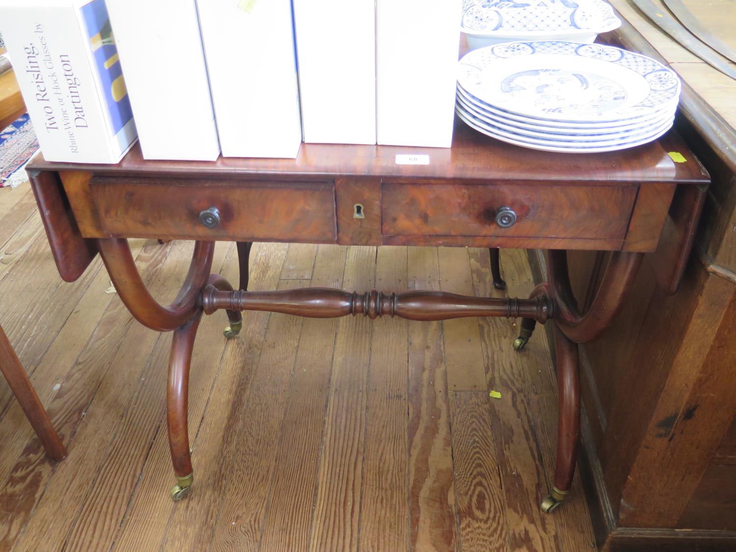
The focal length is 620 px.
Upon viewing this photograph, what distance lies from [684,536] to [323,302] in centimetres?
87

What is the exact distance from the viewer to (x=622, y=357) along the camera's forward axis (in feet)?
4.18

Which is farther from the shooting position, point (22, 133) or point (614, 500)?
point (22, 133)

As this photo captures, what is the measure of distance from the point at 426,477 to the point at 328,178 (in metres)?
0.79

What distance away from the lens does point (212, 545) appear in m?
1.28

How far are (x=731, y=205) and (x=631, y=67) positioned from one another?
1.02 feet

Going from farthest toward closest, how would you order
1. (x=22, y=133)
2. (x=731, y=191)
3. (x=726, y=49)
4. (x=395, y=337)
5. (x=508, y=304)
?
(x=22, y=133) > (x=395, y=337) > (x=508, y=304) > (x=726, y=49) > (x=731, y=191)

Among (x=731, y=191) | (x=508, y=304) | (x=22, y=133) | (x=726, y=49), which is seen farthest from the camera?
(x=22, y=133)

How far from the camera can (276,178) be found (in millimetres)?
943

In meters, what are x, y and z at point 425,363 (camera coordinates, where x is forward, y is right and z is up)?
(1.71, 0.16, -0.24)

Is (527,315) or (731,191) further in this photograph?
(527,315)

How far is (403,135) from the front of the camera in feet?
3.14

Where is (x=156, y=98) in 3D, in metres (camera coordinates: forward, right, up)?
(0.90, -0.31, 0.26)

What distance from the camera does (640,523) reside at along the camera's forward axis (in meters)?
1.21

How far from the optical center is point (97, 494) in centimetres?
138

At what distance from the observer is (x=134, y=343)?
1789mm

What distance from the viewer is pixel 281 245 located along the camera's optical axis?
2.21 m

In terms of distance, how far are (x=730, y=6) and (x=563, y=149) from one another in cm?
76

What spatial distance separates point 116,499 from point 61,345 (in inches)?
23.9

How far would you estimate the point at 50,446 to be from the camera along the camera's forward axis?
143 cm

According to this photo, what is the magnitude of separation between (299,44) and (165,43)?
183 mm

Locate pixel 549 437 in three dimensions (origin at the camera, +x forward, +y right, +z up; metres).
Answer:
(1.50, 0.44, -0.39)

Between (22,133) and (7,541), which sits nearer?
(7,541)
